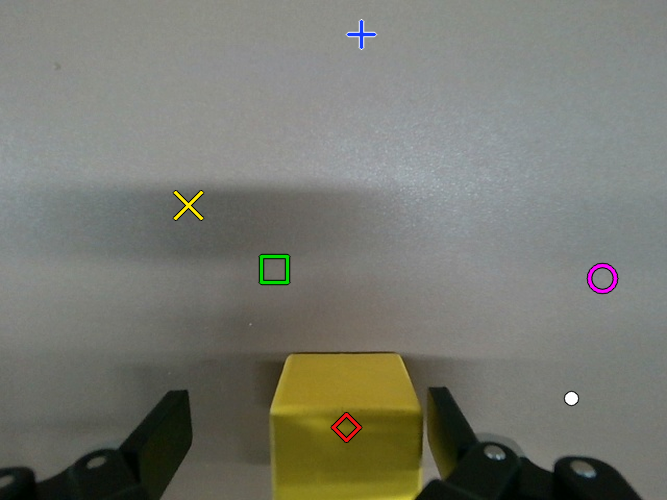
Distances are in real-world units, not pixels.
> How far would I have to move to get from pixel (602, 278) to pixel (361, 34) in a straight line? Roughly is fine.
Around 15 centimetres
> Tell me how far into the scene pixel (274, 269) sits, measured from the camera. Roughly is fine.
Around 17 centimetres
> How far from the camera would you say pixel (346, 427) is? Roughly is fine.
Around 13 centimetres
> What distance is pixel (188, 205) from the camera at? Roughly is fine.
Around 17 centimetres
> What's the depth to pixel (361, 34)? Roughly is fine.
Around 16 centimetres
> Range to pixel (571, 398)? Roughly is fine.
Around 18 centimetres
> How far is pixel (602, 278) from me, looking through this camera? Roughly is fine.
Around 17 centimetres
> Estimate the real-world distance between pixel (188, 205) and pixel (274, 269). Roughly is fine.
Around 5 centimetres
